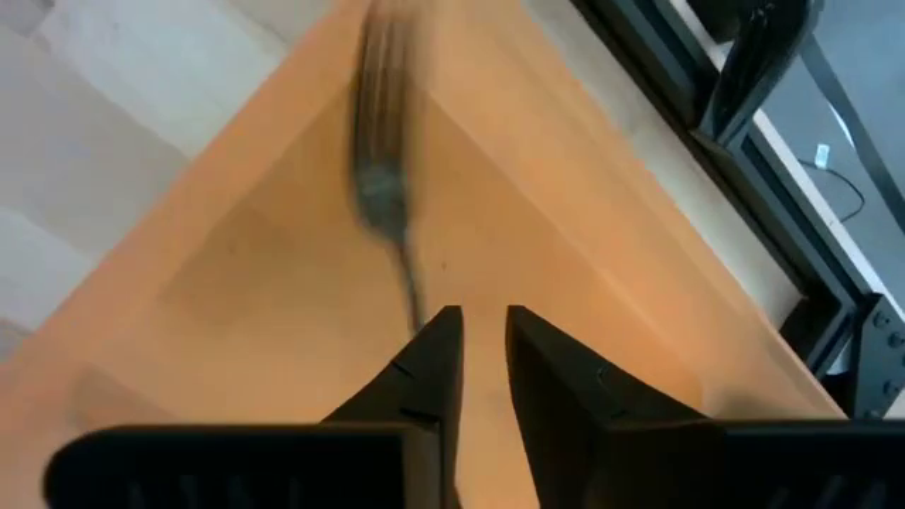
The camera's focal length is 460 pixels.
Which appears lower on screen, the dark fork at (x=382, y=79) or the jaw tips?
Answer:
the jaw tips
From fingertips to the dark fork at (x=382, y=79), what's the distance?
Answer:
10.1 centimetres
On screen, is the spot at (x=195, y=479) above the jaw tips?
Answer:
no
